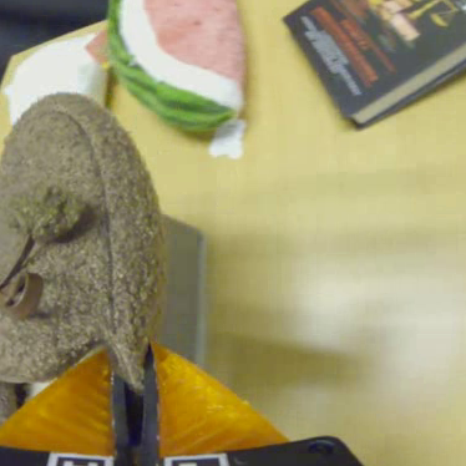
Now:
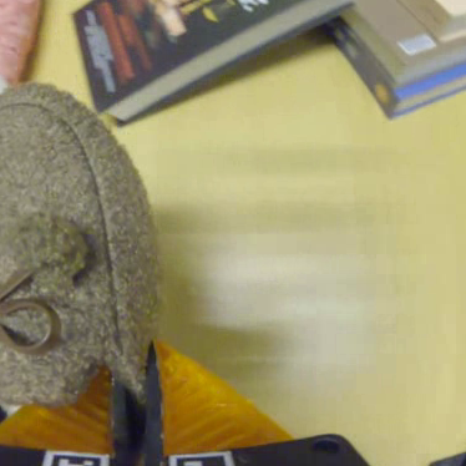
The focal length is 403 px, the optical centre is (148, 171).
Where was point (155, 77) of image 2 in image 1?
[402, 80]
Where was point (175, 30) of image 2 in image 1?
[408, 35]
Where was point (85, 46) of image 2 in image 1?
[310, 51]
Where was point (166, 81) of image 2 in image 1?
[410, 84]
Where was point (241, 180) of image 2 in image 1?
out of view
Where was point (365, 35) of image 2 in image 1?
out of view
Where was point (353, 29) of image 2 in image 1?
out of view
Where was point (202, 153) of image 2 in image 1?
[445, 154]
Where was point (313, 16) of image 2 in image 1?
out of view
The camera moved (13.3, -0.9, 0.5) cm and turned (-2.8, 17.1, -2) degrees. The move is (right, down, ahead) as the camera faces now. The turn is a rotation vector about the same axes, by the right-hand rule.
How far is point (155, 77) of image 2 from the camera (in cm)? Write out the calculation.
Same point in image 1: (402, 80)
Lens distortion: too large to triangulate
Depth by eye ≈ 34.7 cm
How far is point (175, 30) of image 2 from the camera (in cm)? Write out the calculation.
Same point in image 1: (408, 35)
Lens distortion: too large to triangulate
Depth by eye ≈ 34.8 cm
